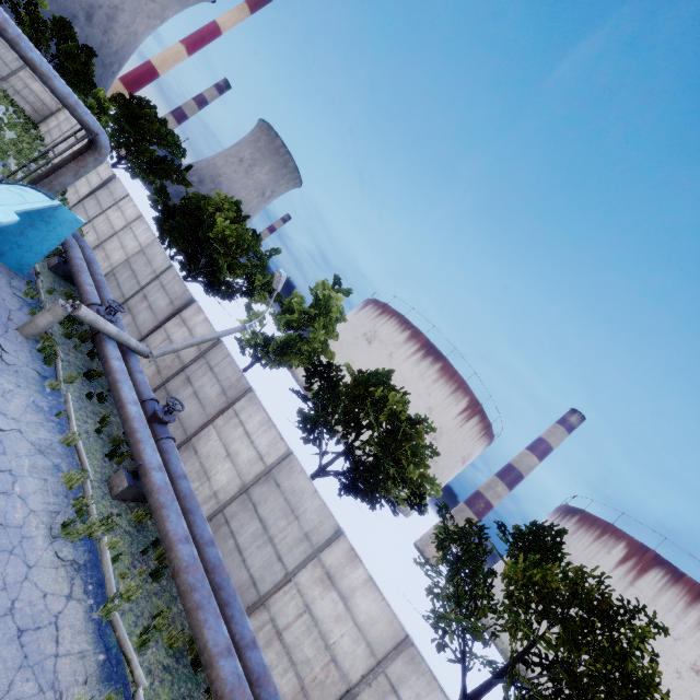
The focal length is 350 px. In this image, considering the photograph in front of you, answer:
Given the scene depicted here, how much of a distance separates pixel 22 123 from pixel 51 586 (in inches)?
1331

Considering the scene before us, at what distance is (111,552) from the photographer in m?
7.72

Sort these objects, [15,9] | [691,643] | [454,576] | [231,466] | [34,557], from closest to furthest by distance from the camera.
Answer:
[34,557] → [454,576] → [231,466] → [15,9] → [691,643]

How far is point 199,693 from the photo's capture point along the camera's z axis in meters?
7.22

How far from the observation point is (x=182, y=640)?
7320 millimetres

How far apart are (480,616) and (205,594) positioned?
7.48 m

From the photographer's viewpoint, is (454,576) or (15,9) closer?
(454,576)

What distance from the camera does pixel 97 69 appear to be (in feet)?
255

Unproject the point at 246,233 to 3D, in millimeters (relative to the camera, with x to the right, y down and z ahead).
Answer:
(-6308, -7109, 21359)

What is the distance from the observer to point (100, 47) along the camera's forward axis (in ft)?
248

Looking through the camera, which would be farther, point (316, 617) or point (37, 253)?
point (37, 253)

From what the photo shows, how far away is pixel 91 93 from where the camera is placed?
33.1 metres

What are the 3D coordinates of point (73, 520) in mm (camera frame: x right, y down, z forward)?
(-5551, 3419, 7035)

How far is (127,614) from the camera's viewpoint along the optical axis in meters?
7.06

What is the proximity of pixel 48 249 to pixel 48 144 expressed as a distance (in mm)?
25442

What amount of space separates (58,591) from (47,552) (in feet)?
2.44

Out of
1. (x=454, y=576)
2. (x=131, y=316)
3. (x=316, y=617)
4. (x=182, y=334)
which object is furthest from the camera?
(x=131, y=316)

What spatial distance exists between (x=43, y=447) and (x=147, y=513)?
297 cm

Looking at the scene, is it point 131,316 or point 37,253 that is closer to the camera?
point 37,253

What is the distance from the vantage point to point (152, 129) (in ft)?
94.1

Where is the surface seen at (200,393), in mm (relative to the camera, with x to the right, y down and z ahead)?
(-5705, 1651, 13375)

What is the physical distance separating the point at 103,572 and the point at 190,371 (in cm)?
783

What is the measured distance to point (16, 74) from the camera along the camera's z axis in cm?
2911
